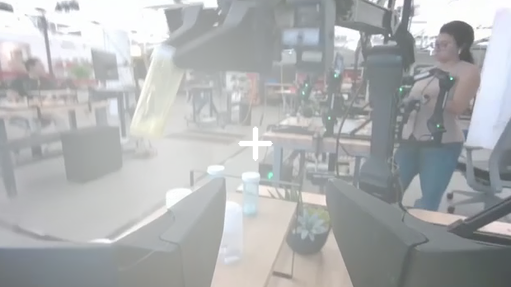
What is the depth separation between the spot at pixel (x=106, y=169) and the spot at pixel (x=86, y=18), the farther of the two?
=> 1.15 m
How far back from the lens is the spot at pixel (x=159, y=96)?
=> 0.19 m
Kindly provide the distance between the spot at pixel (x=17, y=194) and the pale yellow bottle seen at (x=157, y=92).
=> 3.44 m
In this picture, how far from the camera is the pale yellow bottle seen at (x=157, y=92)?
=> 0.19 m
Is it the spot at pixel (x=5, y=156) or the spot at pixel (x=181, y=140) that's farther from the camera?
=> the spot at pixel (x=181, y=140)
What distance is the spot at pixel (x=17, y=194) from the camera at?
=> 2.67 m
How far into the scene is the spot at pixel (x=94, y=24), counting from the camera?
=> 4.45 m
